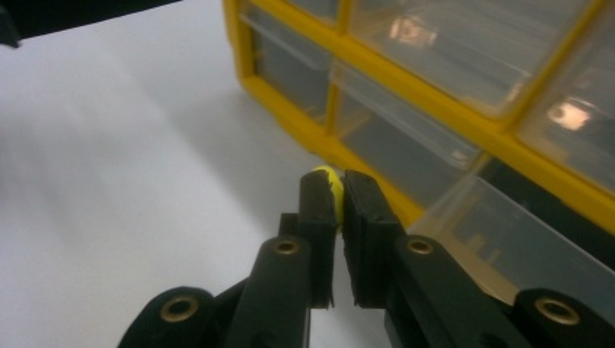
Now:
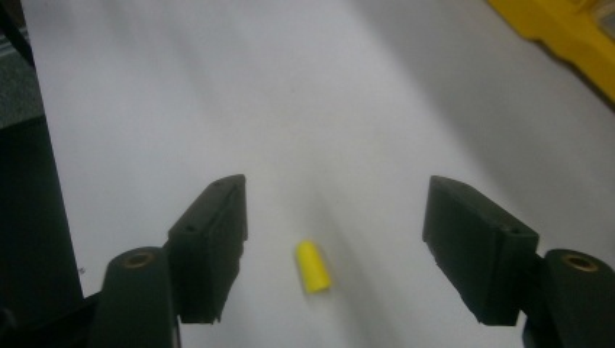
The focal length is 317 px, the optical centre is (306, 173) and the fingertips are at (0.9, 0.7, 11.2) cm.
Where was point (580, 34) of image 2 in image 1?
[330, 148]
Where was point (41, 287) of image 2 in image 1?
out of view
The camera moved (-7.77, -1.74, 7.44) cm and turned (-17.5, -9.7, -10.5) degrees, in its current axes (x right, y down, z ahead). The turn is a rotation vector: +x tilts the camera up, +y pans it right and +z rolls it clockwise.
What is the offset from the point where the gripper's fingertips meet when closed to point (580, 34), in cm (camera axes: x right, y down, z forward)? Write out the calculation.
In image 1: (330, 148)
Lens distortion: small
With the camera's turn undone = (330, 148) rotated by (17.5, 9.7, 10.5) degrees = (403, 54)
Shift in x = 403 − 580 = -177 px
Pixels from centre = 403 − 306 = 97 px
Depth = (focal length × move right − pixels from centre × move ahead) ÷ shift = (317 × (-7.77) − 97 × 7.44) ÷ (-177) = (-2463.09 − 721.68) ÷ (-177) = -3184.77 ÷ (-177) = 18.0 cm
Right of the camera ≈ 15.7 cm
Down from the camera ≈ -8.0 cm
From the fingertips = (right, down, depth) − fingertips = (15.7, -8.0, 18.0) − (0.9, 0.7, 11.2) = (14.8, -8.7, 6.8) cm
Is that point where the fingertips would close? no
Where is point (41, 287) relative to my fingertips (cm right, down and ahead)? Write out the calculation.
In image 1: out of view, so can't triangulate
Estimated depth ≈ 16.1 cm
Right of the camera ≈ -13.7 cm
Down from the camera ≈ 5.9 cm
From the fingertips = (right, down, depth) − fingertips = (-13.7, 5.9, 16.1) − (0.9, 0.7, 11.2) = (-14.6, 5.2, 4.9) cm
Is that point where the fingertips would close? no
